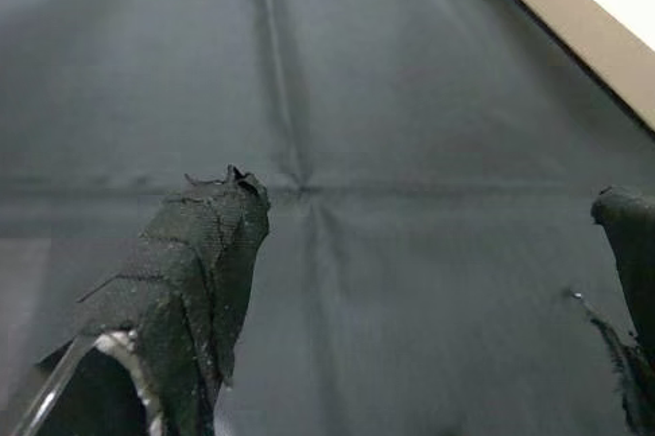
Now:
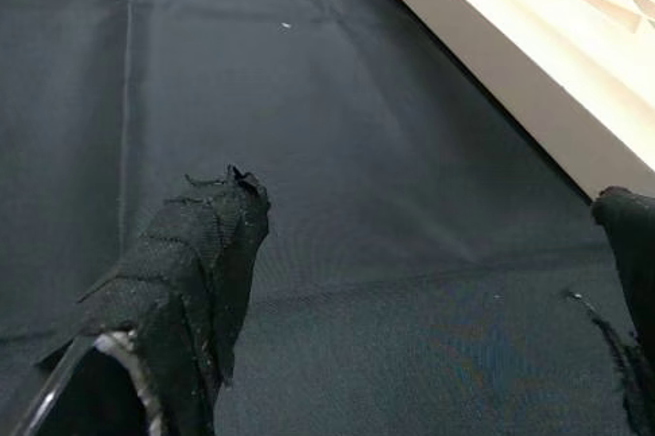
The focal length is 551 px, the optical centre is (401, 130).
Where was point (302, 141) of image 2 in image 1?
[414, 75]
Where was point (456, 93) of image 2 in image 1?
[539, 50]
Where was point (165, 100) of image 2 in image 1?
[300, 31]
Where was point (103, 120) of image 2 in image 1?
[255, 42]
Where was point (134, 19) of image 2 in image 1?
out of view
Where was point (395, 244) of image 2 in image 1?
[497, 162]
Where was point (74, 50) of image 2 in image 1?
out of view
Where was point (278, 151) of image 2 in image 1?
[395, 80]
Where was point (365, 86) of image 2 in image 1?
[461, 37]
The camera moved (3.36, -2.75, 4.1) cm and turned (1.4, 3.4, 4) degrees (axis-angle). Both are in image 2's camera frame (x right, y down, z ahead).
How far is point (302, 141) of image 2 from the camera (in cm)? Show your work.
In image 1: (414, 75)
Lens distortion: small
Corrected for the turn = (414, 75) rotated by (-1.4, -3.4, -4) degrees = (378, 89)
Disparity in x = 378 - 302 = 76 px
Pixels from centre = 378 - 401 = -23 px
Depth = (focal length · move right - pixels from centre · move ahead) / disparity = (551 · 3.36 - (-23) · 4.1) / 76 = (1851.36 - (-94.3)) / 76 = 1945.66 / 76 = 25.6 cm
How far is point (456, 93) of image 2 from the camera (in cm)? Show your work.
In image 1: (539, 50)
Lens distortion: small
Corrected for the turn = (539, 50) rotated by (-1.4, -3.4, -4) degrees = (499, 56)
Disparity in x = 499 - 456 = 43 px
Pixels from centre = 499 - 401 = 98 px
Depth = (focal length · move right - pixels from centre · move ahead) / disparity = (551 · 3.36 - 98 · 4.1) / 43 = (1851.36 - 401.8) / 43 = 1449.56 / 43 = 33.7 cm
